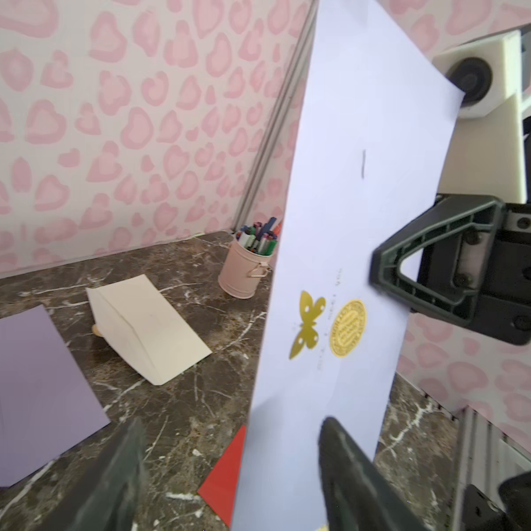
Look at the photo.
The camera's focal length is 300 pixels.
From the fingertips, how far forward (along the gripper axis) is the red envelope at (218, 487), in centimetres? Just the number. Answer: 15.1
With a tolerance of 3 cm, is the gripper pointed at the round gold seal? (Y/N) Answer: N
Tell me whether the jaws would still fall short of the purple envelope at (17, 406) once pushed 10 cm along their axis. (Y/N) Answer: Y
my fingertips and the gold butterfly, less than 2 cm apart? (Y/N) Answer: N
